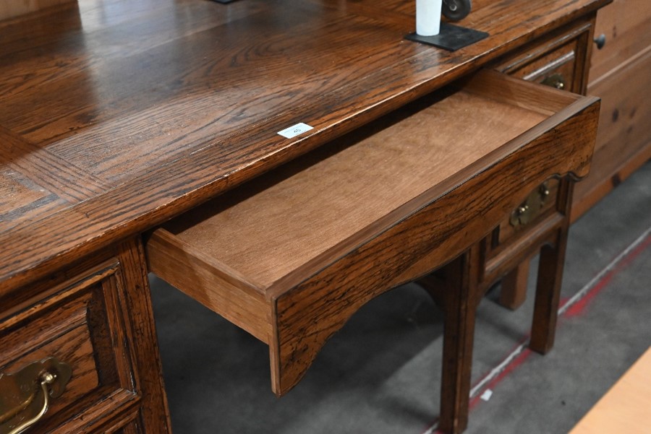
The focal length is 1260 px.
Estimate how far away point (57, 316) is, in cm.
159.5
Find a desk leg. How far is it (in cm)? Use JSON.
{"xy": [550, 279], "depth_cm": 238.3}
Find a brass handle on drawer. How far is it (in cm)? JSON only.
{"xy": [530, 206], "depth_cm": 222.4}
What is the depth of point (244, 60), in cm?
193.3
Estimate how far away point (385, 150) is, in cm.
187.7
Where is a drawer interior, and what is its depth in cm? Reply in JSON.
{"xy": [369, 211], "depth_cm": 174.0}
